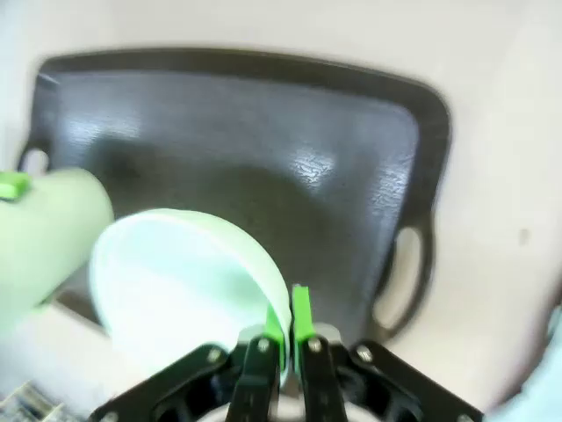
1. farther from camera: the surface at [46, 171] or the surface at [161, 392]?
surface at [46, 171]
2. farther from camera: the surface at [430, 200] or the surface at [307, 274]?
surface at [307, 274]
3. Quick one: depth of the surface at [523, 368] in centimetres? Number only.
24.4
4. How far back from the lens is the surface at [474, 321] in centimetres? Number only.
24.4
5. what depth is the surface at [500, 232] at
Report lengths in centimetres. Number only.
21.9
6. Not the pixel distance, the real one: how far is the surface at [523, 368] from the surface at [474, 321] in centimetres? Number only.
10.9
